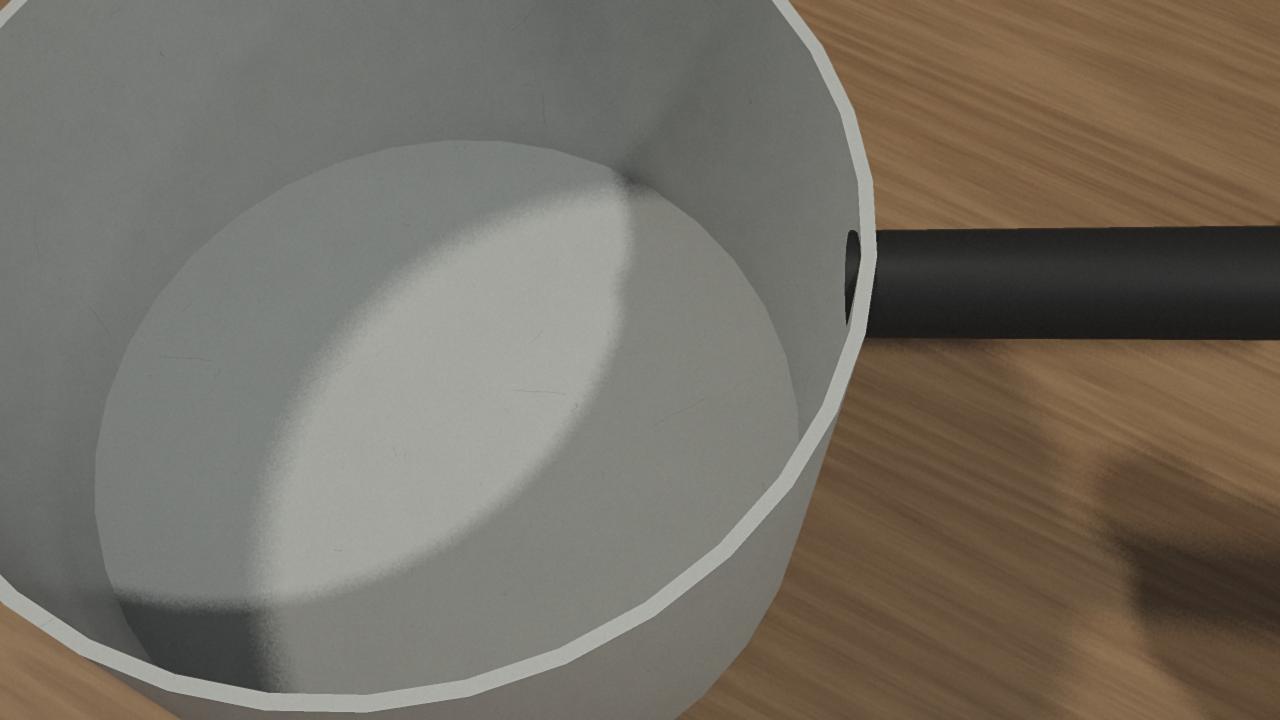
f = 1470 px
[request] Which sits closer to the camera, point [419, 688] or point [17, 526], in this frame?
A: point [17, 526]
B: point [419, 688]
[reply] B: point [419, 688]
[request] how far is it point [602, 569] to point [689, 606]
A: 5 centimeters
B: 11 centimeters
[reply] B: 11 centimeters
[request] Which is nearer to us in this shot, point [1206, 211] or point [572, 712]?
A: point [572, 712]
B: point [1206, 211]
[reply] A: point [572, 712]
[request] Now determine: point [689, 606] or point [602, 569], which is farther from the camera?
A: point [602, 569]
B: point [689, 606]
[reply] A: point [602, 569]
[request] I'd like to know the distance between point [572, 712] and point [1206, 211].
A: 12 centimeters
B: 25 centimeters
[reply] B: 25 centimeters
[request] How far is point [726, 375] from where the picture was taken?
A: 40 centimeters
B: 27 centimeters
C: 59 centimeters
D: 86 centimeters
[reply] A: 40 centimeters
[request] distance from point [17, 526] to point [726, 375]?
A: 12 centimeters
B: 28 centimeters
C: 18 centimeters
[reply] C: 18 centimeters
